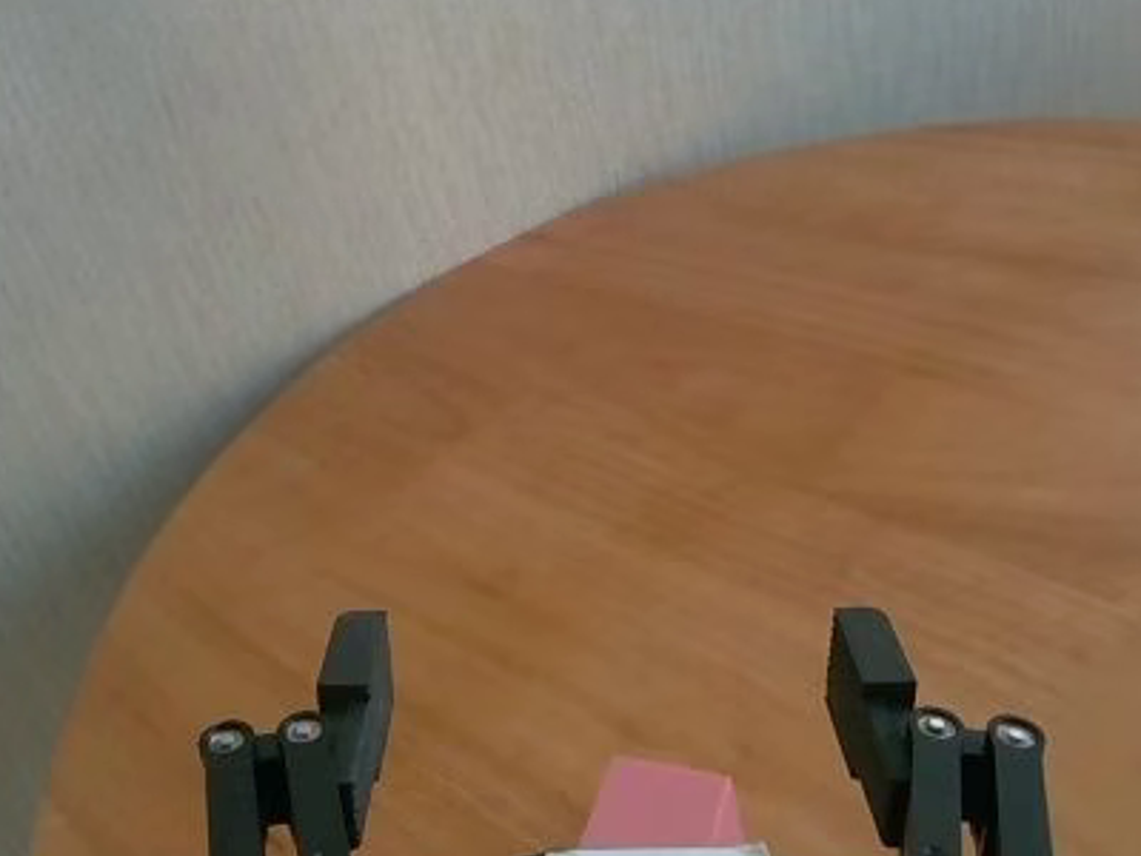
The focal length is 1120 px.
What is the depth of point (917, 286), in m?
0.467
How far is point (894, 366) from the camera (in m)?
0.426
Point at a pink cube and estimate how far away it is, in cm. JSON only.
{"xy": [668, 806], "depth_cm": 25.8}
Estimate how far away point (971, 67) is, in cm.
73.7
